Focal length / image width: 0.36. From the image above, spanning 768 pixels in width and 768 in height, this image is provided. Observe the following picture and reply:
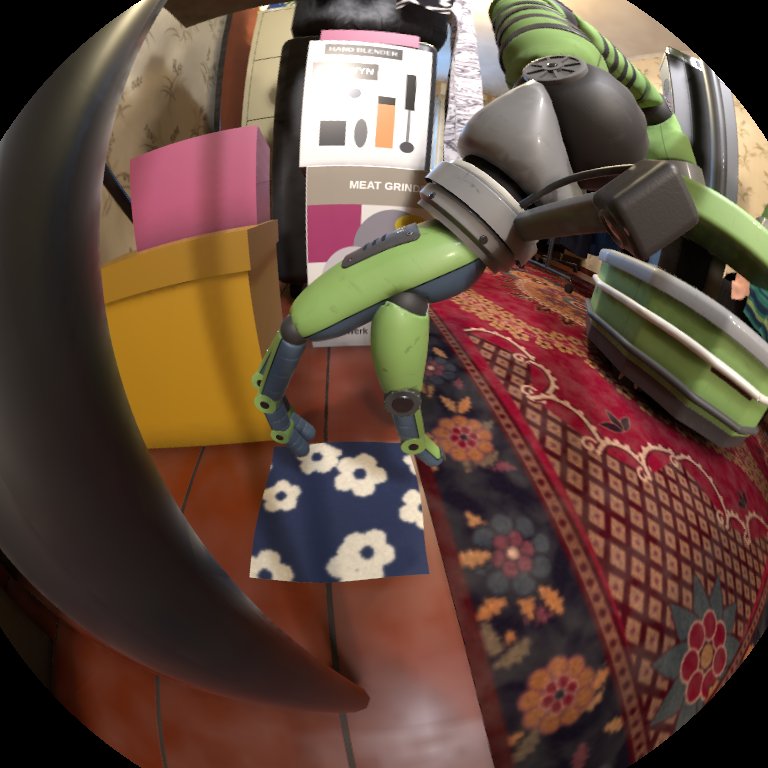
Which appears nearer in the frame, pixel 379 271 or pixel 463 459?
pixel 379 271

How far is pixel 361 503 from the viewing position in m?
0.237

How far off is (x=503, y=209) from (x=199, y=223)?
269 millimetres

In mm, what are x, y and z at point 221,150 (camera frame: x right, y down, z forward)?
(-153, -220, 158)

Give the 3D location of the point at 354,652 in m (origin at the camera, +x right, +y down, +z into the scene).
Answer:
(-0.021, 0.192, 0.128)

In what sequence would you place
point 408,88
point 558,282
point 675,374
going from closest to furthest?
point 408,88, point 675,374, point 558,282

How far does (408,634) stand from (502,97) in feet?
1.046

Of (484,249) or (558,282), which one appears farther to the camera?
(558,282)

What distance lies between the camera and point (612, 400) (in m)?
0.384

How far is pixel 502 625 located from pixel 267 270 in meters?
0.407

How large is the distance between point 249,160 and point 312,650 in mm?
412

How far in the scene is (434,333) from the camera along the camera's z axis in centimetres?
53.1

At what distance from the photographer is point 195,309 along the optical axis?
0.608ft

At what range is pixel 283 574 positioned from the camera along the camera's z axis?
6.82 inches

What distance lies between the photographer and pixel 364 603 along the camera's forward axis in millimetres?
162

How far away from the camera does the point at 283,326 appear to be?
130 millimetres

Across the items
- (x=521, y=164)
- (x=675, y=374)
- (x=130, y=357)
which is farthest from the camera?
(x=675, y=374)

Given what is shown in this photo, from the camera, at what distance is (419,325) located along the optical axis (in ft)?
0.392

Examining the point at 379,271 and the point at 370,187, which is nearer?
the point at 379,271

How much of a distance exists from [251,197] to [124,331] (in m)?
0.175

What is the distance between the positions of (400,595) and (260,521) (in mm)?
137

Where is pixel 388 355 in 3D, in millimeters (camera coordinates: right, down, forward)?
(2, -13, 125)

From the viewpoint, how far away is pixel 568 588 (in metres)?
0.155
